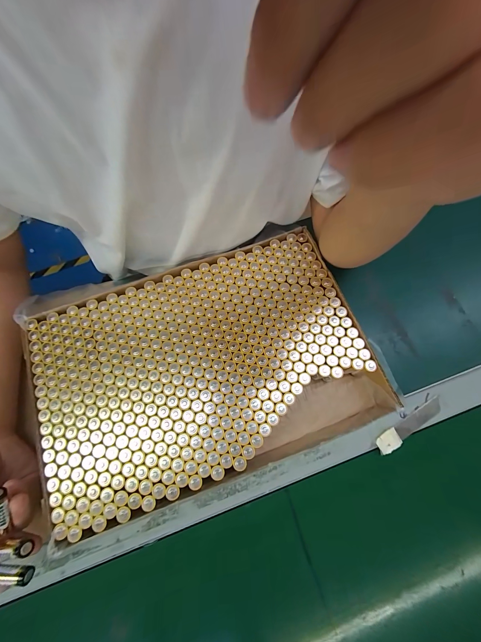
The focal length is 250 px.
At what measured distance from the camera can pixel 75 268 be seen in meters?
1.338

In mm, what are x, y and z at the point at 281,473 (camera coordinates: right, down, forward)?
(49, 183, 294)

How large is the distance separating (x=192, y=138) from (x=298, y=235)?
0.612ft

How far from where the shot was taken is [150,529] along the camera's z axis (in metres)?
0.280

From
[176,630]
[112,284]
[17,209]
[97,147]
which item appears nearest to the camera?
[97,147]

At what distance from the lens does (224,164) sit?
218 mm

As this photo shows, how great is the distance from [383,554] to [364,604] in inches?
3.57

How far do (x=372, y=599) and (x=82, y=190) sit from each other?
745mm

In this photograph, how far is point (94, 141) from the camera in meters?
0.188

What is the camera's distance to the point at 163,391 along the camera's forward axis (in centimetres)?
28.1

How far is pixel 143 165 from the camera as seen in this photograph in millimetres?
207

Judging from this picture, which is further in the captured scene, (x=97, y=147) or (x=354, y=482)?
(x=354, y=482)

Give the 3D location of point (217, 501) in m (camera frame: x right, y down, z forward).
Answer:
(-0.027, 0.212, 0.287)

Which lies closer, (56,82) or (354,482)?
(56,82)

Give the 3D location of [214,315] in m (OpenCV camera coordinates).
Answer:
(-0.031, -0.006, 0.310)

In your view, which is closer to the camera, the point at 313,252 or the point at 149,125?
the point at 149,125

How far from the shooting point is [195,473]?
253 millimetres

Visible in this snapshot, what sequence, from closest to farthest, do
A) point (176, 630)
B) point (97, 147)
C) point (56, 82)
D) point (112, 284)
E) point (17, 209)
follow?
1. point (56, 82)
2. point (97, 147)
3. point (17, 209)
4. point (112, 284)
5. point (176, 630)

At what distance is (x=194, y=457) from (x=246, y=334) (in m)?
0.144

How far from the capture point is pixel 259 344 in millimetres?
296

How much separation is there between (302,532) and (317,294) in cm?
57.1

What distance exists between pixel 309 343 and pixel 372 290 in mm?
146

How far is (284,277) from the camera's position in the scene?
0.325m
